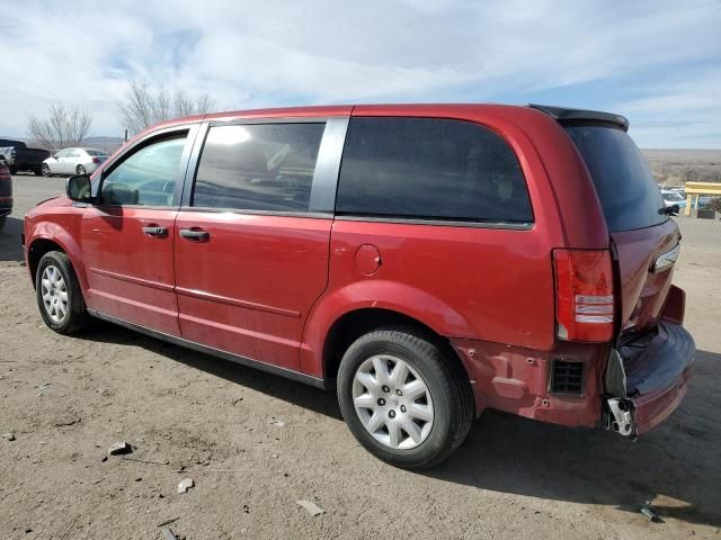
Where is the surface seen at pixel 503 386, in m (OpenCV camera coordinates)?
(0.66, 0.54, 2.63)

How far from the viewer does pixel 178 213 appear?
12.3ft

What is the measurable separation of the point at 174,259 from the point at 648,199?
113 inches

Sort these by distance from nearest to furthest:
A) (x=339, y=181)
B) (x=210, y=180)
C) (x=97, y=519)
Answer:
1. (x=97, y=519)
2. (x=339, y=181)
3. (x=210, y=180)

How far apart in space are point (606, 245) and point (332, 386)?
166 cm

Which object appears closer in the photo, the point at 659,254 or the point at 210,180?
the point at 659,254

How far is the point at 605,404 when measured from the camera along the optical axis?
2.53 meters

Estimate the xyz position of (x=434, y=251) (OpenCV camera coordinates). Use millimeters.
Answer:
(347, -87, 2686)

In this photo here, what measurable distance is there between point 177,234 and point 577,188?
2.47m

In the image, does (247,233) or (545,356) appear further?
(247,233)

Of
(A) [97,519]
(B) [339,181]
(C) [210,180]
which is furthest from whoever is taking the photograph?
(C) [210,180]

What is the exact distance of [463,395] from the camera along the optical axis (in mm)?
2754

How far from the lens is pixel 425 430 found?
9.34ft

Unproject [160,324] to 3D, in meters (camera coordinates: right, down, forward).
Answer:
(-1.40, 0.38, 4.01)

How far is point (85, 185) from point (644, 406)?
4.04m

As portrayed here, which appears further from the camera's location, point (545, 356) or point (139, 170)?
point (139, 170)

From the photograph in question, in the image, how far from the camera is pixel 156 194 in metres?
4.00

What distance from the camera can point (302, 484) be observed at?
2.81 metres

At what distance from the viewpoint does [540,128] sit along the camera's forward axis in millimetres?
2613

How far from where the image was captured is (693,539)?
8.09 ft

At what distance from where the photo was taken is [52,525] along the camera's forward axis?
7.97 feet

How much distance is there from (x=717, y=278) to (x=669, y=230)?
5910 mm

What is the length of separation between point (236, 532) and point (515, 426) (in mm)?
1849
